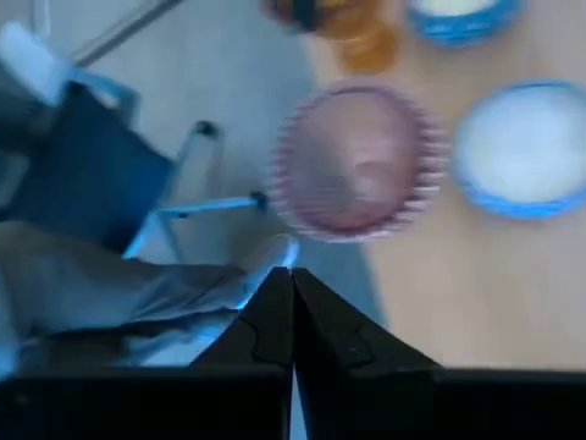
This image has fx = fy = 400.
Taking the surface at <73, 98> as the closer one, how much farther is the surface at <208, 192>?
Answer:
425 mm
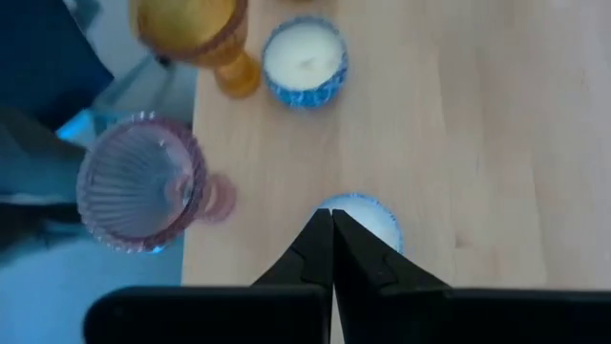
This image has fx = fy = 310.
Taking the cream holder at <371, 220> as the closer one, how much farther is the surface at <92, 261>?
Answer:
1007 mm
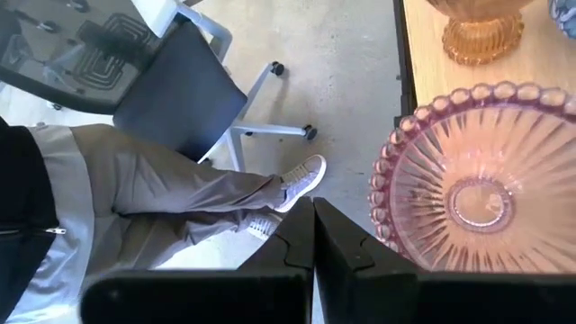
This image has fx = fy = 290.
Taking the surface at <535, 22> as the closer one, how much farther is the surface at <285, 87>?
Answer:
1286 mm
